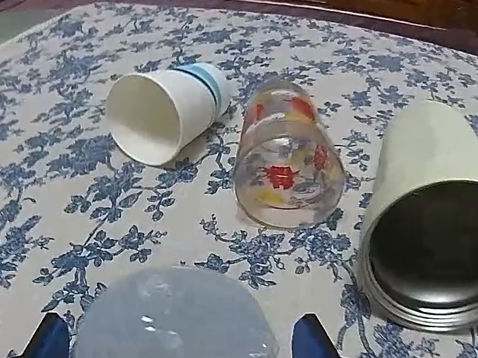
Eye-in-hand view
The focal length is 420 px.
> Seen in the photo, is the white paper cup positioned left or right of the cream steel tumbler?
Left.
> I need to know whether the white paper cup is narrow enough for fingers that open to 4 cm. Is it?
Nope.
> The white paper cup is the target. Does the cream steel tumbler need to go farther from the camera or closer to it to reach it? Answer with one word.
Farther.
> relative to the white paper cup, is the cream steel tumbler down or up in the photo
Down.
